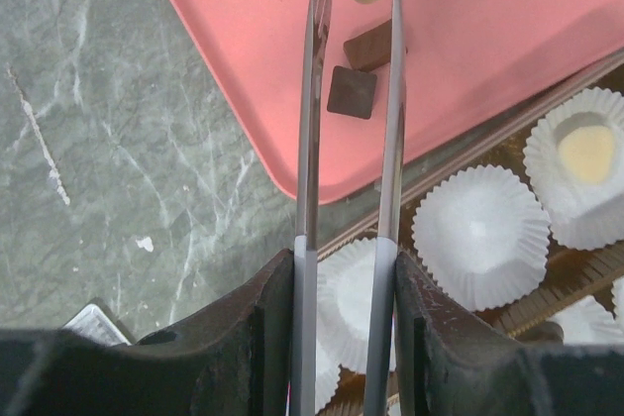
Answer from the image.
[request] Because of the tray at (510, 27), which side of the frame is the risky lane, left or right?
[reply] Right
[request] In a list sorted by increasing x-coordinate, would an object exactly at the image centre come before or after the tray at (510, 27)?
[reply] Before
